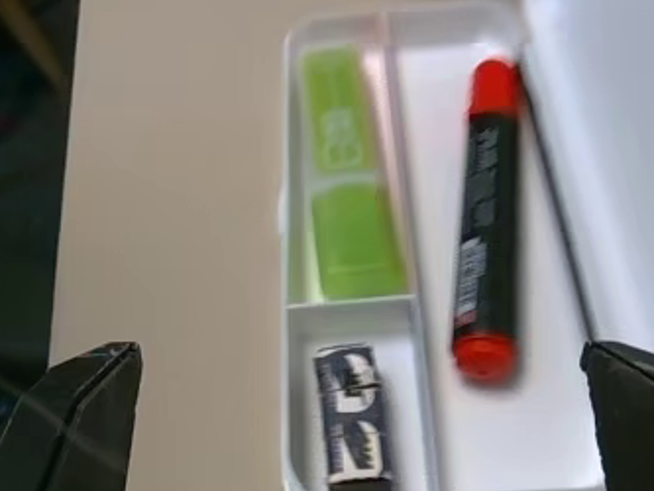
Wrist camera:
Q: If the arm on the image's right takes whichever of the two is further right, which does it take, the marker at (484, 315) or the green highlighter at (354, 226)?
1. the green highlighter
2. the marker
A: 2. the marker
Q: Calling sorted(objects, key=lambda o: o.y) on pixel coordinates with y pointing down, which is first, the marker at (484, 315) or the green highlighter at (354, 226)?
1. the marker
2. the green highlighter
A: 2. the green highlighter
Q: For a person facing the camera, which one is on their left, the marker at (484, 315) or the green highlighter at (354, 226)?
1. the marker
2. the green highlighter
A: 1. the marker
